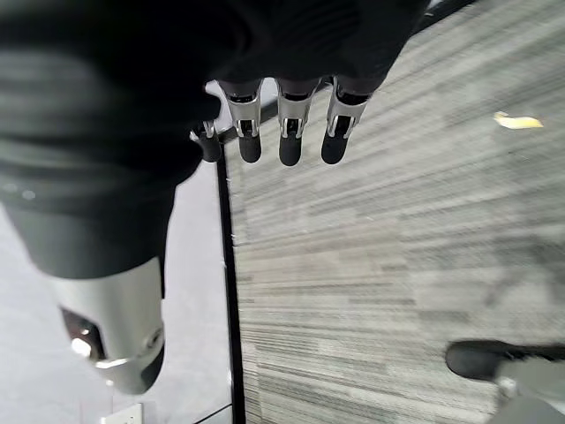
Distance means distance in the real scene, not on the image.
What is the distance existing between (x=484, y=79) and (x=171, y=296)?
0.891 m

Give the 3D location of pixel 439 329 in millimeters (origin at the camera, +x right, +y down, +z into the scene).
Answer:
(361, 220, 590)

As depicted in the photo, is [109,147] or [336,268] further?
[336,268]

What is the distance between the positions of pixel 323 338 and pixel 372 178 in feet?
1.471

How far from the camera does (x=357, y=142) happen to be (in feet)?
2.378

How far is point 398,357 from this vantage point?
0.643 meters

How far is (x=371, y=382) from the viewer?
683 millimetres

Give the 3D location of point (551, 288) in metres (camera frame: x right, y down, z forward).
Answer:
(0.492, 0.110, 0.479)

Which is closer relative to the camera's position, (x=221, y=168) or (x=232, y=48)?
(x=232, y=48)

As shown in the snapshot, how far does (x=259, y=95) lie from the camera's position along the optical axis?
0.140 metres

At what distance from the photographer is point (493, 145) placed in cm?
54.3

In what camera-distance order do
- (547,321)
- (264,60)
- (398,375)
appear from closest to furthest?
(264,60) < (547,321) < (398,375)

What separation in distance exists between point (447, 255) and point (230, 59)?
0.655 meters

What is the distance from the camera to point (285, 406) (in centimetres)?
84.5

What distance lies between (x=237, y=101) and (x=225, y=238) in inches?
33.38

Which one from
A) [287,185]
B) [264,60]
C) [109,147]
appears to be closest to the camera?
[109,147]

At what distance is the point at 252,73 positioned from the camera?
3.06 inches

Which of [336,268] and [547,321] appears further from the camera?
[336,268]

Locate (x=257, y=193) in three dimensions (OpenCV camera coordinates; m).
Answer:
(-0.036, -0.106, 0.954)

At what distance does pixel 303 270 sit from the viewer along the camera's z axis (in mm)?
821

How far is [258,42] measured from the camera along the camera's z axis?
0.064 meters

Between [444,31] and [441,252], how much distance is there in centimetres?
48.2

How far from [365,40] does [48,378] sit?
76.1 centimetres
